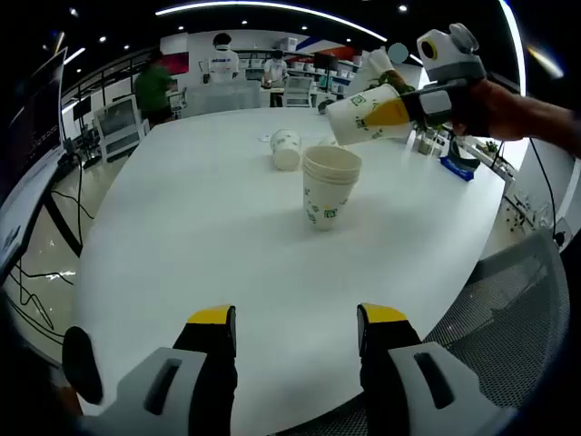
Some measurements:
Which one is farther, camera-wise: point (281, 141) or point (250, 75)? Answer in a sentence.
Point (250, 75), it's more distant.
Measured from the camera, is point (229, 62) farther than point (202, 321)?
Yes.
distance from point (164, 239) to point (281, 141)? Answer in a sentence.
I get 294 millimetres.
